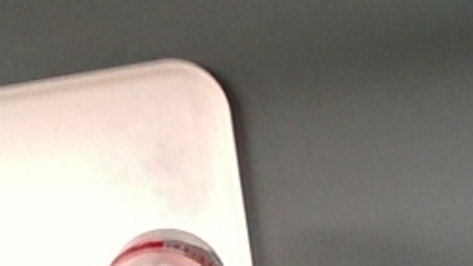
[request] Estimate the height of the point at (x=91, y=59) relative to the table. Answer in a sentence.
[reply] Relative to the table, the height of the point at (x=91, y=59) is 0.0cm.
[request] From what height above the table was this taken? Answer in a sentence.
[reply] The lens's height over the table is 42.8cm.
